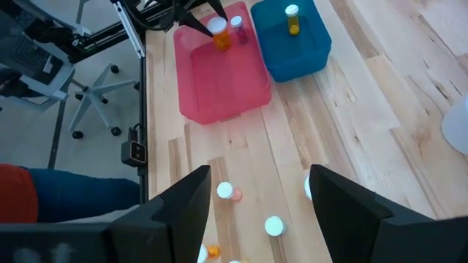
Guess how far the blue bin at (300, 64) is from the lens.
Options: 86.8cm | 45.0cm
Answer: 45.0cm
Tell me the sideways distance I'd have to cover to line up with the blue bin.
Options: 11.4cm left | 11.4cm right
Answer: 11.4cm right
